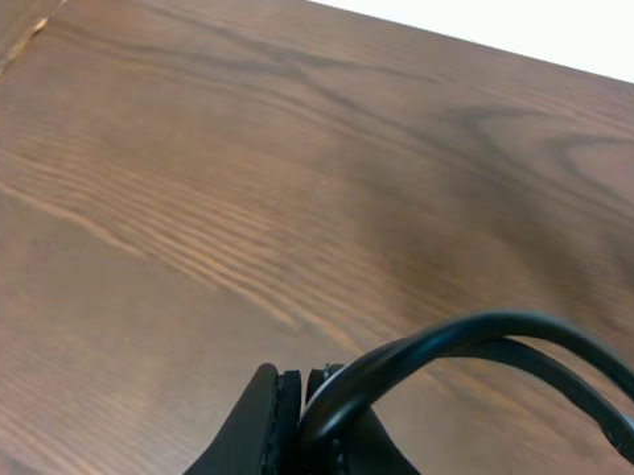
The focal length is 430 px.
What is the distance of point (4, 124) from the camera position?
469 mm

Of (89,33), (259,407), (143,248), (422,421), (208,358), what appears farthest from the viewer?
(89,33)

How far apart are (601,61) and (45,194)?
22.56 inches

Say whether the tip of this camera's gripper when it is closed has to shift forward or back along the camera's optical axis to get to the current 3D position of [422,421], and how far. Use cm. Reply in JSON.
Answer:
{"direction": "forward", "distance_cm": 23.5}

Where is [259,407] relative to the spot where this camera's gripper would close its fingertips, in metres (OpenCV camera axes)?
(-0.006, -0.005, -0.024)

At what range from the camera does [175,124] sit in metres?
0.45

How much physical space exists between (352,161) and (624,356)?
0.28m

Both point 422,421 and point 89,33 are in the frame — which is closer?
point 422,421

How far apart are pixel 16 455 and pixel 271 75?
42.6 cm

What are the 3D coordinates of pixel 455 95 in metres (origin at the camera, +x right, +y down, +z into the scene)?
(0.140, -0.144, 0.439)

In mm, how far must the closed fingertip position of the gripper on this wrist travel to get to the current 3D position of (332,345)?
267

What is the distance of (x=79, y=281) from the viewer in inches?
15.47

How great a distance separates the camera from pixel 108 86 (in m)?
0.48

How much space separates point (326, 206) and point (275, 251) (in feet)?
0.21

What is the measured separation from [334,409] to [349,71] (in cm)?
44.1

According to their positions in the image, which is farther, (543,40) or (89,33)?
(89,33)

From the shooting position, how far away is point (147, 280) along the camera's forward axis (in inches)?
15.30

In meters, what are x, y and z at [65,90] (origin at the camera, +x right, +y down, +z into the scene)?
(-0.290, -0.170, 0.482)

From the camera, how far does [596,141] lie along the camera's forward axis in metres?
0.41

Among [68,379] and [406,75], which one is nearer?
[68,379]

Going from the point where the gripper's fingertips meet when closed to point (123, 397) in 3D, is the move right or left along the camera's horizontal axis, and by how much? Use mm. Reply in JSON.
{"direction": "left", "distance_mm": 158}

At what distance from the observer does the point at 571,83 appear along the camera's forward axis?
1.423 feet

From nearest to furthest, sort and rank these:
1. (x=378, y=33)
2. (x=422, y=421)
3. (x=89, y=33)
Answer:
(x=422, y=421), (x=378, y=33), (x=89, y=33)

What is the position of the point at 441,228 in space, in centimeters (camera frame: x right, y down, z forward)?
(11.1, -0.8, 38.7)

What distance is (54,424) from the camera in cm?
34.7

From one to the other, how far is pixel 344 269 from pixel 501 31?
0.972 ft

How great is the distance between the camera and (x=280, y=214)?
40.4 centimetres
